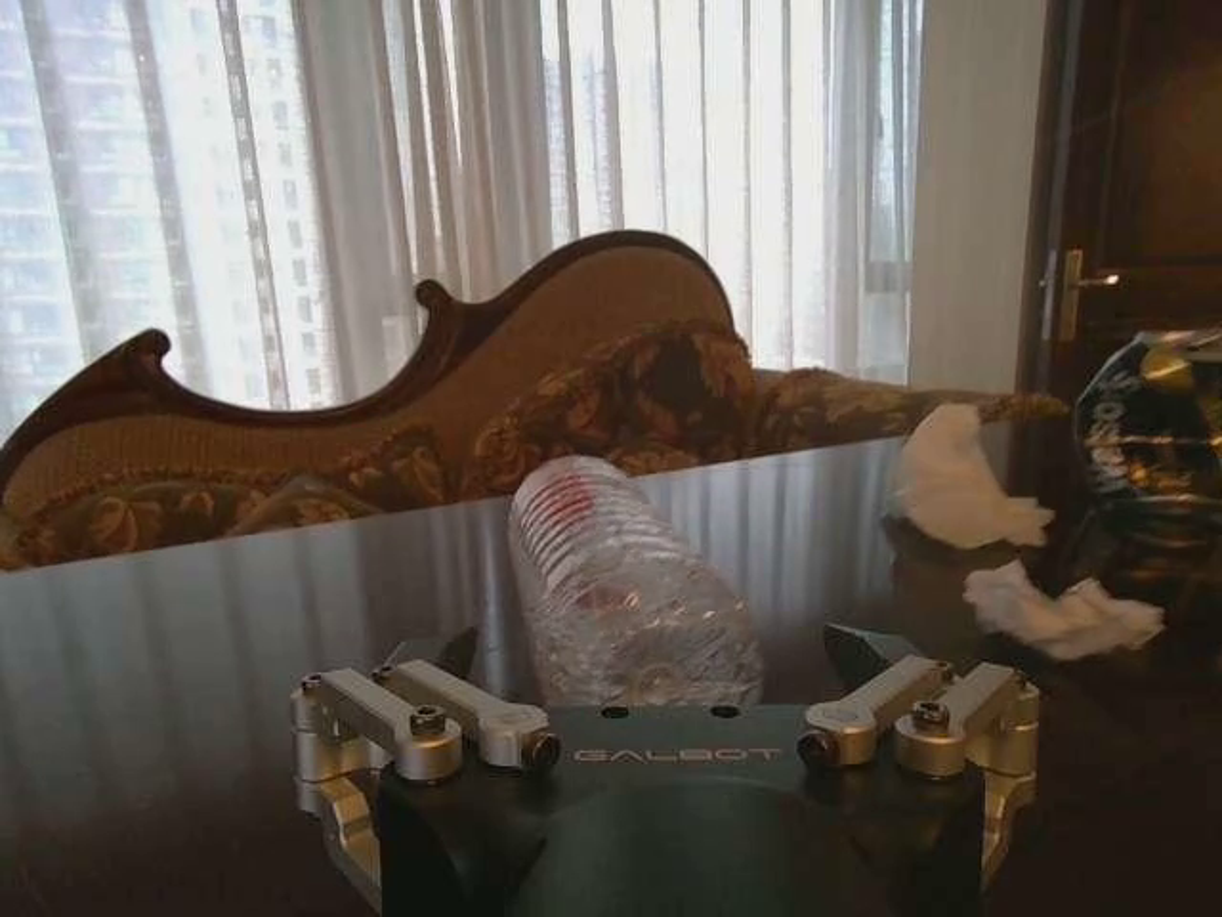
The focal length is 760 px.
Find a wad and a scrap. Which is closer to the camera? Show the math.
Wad: pixel (953, 484), depth: about 40.5 cm
Scrap: pixel (1062, 614), depth: about 27.0 cm
Compare the depths: 27.0 < 40.5
Closer to the camera: scrap
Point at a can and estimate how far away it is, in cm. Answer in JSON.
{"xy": [1146, 432], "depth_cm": 42.5}
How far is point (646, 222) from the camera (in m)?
2.536
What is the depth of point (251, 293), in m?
2.059
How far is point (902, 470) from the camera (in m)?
0.419
